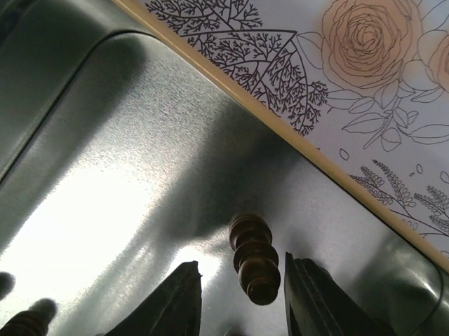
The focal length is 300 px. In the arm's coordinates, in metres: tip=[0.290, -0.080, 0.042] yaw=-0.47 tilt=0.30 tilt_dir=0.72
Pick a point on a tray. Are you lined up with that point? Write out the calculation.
Tray: pixel (85, 175)
Spot straight below the gripper: (249, 277)
Gap right in the picture ≈ -0.060 m
Gap up in the picture ≈ 0.029 m
Picture right, in the arm's axes = (cos(yaw), sin(yaw)) = (cos(-0.47), sin(-0.47)) = (0.892, -0.453)
Picture up, in the arm's axes = (-sin(yaw), cos(yaw)) = (0.453, 0.892)
Move = gap right × picture right + gap up × picture up = -0.060 × (0.892, -0.453) + 0.029 × (0.453, 0.892) = (-0.040, 0.053) m
Target = tip + move = (0.290, -0.080) + (-0.040, 0.053) = (0.250, -0.027) m
Length of the move = √((-0.040)² + 0.053²) = 0.066 m
Lined up (within 0.02 m)? 0.066 ≥ 0.02, so no
